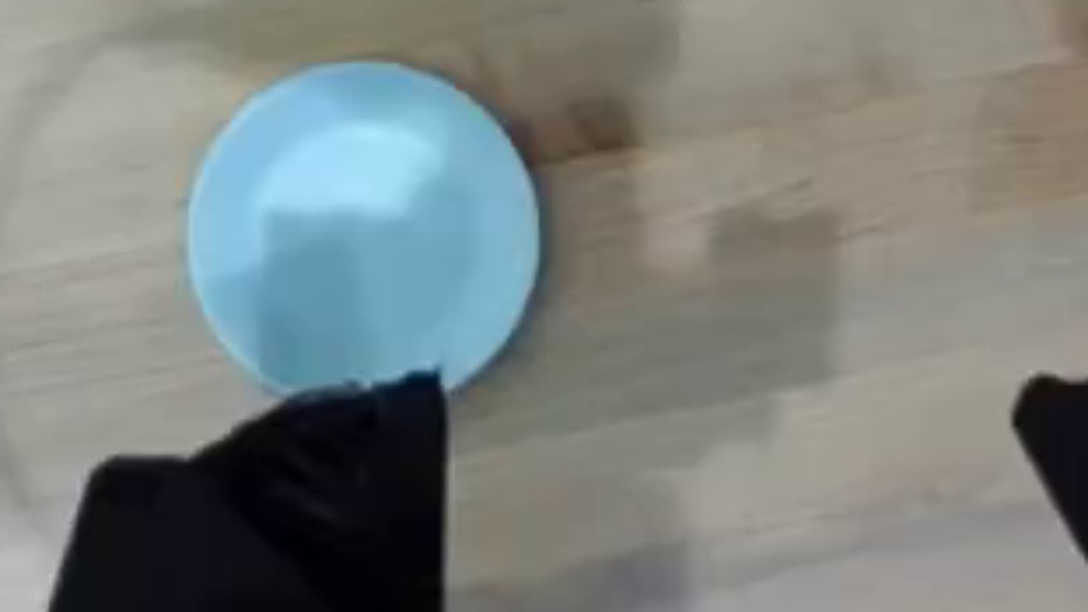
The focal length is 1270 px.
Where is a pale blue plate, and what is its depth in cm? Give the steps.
Position in the image: (365, 211)
Endpoints: (190, 229), (537, 229)
Apparent size = 537 - 190 = 347 px
Real size ≈ 11.4 cm
Distance = focal length · real size / apparent size = 1270 · 11.4 / 347 = 41.7 cm
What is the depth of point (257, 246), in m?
0.42
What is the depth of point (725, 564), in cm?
44.7
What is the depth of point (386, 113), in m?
0.41
